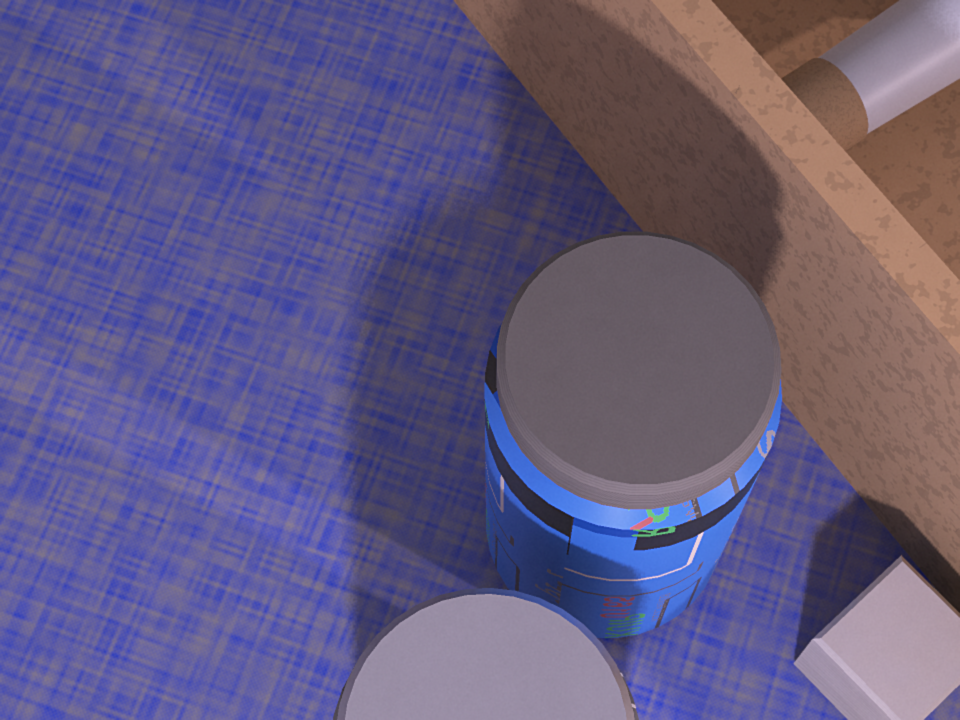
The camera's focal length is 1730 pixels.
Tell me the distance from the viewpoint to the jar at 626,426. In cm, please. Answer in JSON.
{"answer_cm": 39.9}

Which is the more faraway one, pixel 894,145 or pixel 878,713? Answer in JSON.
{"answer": "pixel 894,145"}

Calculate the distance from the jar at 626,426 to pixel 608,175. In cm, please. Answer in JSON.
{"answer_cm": 18.9}

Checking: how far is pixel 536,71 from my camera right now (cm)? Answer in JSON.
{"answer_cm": 57.5}

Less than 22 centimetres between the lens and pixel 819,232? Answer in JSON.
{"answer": false}

